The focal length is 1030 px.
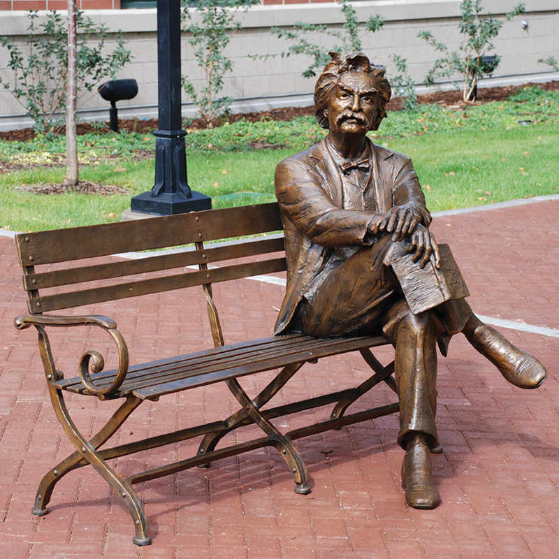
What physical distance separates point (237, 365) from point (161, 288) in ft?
1.93

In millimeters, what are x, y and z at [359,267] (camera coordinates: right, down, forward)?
(346, -53, 4473)

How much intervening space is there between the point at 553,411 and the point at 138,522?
8.21 feet

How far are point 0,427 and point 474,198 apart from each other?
7338 mm

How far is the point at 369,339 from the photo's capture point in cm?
462

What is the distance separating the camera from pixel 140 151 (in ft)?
45.6

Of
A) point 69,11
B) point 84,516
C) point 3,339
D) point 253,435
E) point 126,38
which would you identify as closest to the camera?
point 84,516

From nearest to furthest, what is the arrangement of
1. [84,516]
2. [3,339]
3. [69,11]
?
[84,516]
[3,339]
[69,11]

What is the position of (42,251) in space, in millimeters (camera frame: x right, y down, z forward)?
(-961, -115, 4199)

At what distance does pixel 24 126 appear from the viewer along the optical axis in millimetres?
15359

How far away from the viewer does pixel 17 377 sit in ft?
19.0

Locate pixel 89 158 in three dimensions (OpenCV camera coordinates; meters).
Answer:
(-2.45, -1.55, 13.32)

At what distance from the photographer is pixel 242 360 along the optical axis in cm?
429

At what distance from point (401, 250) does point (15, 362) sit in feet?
9.09

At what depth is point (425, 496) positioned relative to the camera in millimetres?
4258

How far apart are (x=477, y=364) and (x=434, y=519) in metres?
2.12

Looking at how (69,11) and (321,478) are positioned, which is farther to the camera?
(69,11)

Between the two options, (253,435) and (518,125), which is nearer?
(253,435)

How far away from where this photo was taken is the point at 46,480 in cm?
420

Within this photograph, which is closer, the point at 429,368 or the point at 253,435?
the point at 429,368

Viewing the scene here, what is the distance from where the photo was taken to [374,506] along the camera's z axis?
4.31 metres

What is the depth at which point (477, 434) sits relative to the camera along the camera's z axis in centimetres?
513

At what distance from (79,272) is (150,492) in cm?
100
